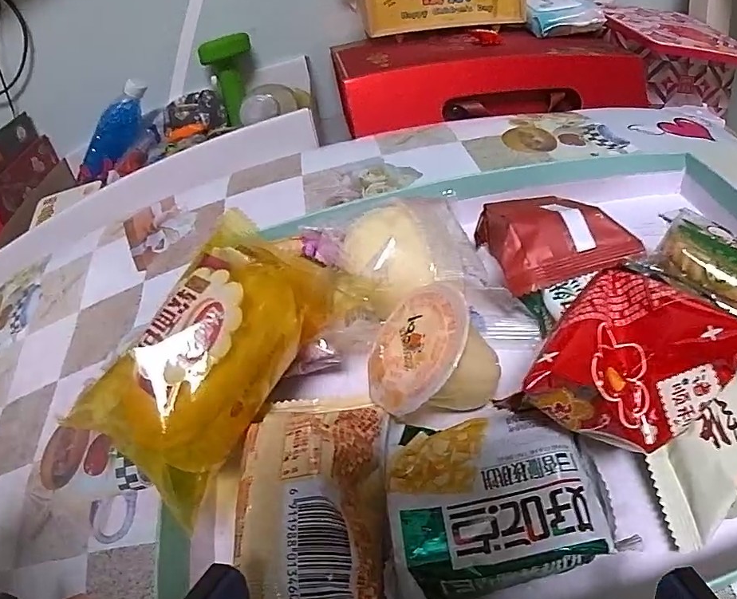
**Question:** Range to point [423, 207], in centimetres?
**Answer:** 21.8

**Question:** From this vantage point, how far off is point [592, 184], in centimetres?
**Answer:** 26.8

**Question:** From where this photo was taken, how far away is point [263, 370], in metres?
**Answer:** 0.159

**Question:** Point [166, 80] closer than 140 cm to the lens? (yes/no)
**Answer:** Yes

